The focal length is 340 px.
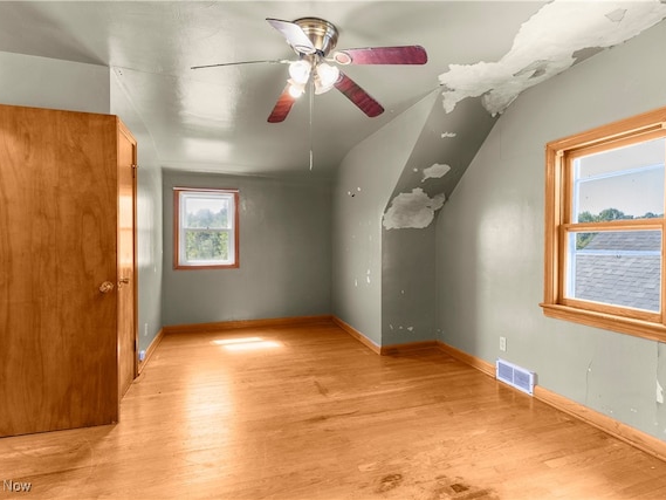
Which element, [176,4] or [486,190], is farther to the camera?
[486,190]

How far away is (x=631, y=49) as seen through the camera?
79.8 inches

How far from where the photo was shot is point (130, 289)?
3001 millimetres

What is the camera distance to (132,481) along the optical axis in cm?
177

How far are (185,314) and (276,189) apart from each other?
228 centimetres

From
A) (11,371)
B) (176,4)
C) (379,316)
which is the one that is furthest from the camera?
(379,316)

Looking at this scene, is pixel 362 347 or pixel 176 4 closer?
pixel 176 4

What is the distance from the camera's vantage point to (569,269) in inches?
101

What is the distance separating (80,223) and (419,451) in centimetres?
258

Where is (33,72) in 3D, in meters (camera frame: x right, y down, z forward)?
(-1.96, -1.17, 2.28)

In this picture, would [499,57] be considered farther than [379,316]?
No

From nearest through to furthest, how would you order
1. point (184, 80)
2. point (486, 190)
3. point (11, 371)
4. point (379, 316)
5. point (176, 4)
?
1. point (176, 4)
2. point (11, 371)
3. point (184, 80)
4. point (486, 190)
5. point (379, 316)

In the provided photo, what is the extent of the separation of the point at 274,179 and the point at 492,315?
12.0ft

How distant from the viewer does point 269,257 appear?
17.5ft

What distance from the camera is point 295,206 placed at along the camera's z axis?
17.7 feet

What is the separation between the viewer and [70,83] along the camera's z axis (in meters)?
2.34

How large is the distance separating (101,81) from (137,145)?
0.77 meters

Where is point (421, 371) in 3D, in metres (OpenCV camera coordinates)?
(0.86, 1.17, 3.26)

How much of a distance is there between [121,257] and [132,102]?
1378 mm

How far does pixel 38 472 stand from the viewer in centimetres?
185

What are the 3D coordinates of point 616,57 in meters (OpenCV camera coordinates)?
(1.79, -1.21, 2.11)

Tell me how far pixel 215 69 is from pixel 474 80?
6.23 feet

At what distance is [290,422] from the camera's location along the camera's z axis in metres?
2.35
